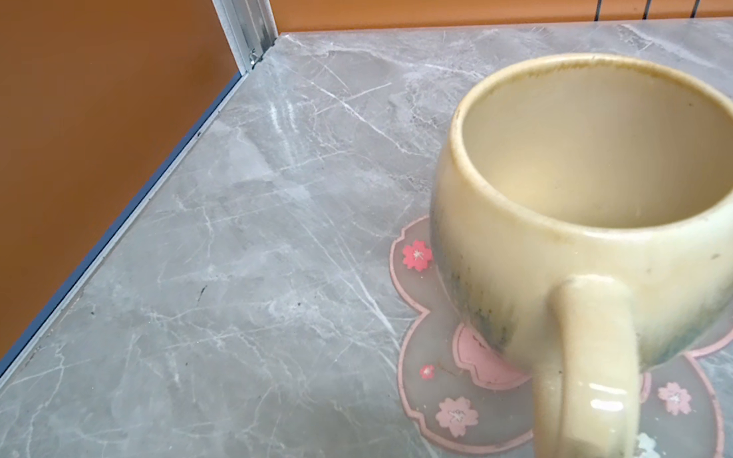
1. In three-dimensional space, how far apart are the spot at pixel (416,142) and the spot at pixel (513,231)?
0.184 m.
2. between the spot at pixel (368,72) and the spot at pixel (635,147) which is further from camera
The spot at pixel (368,72).
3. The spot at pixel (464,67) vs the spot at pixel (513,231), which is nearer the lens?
The spot at pixel (513,231).
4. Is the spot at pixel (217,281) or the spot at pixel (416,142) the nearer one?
The spot at pixel (217,281).
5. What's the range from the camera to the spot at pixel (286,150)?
0.318 m.
